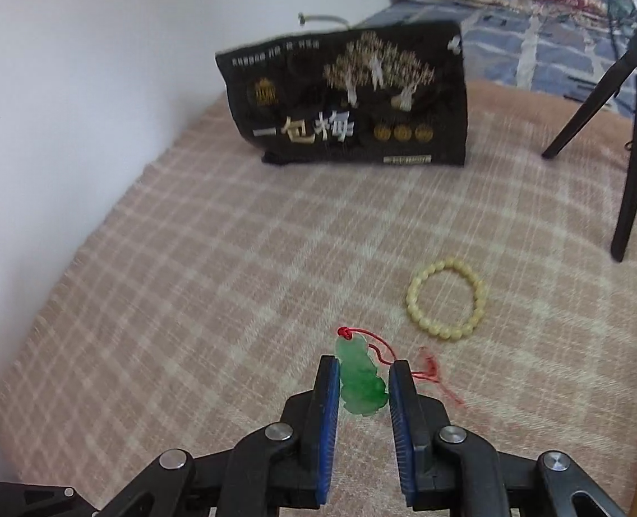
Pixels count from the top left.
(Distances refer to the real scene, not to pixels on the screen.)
**Give an estimate of the distance between the spot at pixel <270, 292> and the spot at pixel <562, 141>.**
31.3 centimetres

**Please estimate how far the spot at pixel <541, 379> lies from the spot at pixel <488, 474>.**
16.0 centimetres

**Kindly provide the distance between the spot at pixel <355, 36> and the spot at pixel <368, 485>.**
32.4 centimetres

